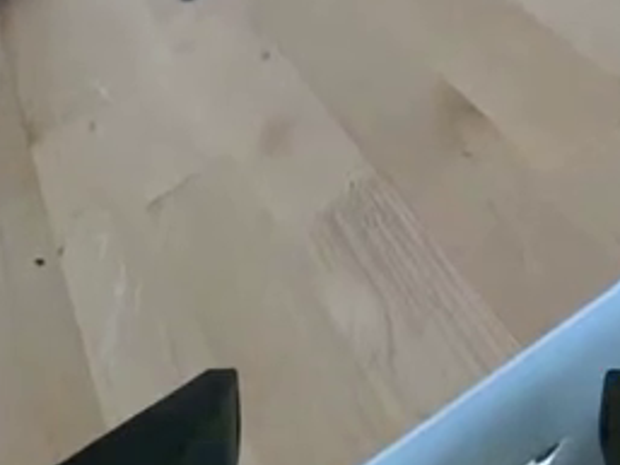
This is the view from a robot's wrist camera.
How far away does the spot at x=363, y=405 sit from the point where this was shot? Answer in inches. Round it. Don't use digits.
Ten inches.
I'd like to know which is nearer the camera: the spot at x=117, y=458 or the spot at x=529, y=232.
The spot at x=117, y=458.
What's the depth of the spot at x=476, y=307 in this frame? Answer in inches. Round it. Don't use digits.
Ten inches.
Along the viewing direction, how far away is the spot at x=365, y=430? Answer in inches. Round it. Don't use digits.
Ten inches.
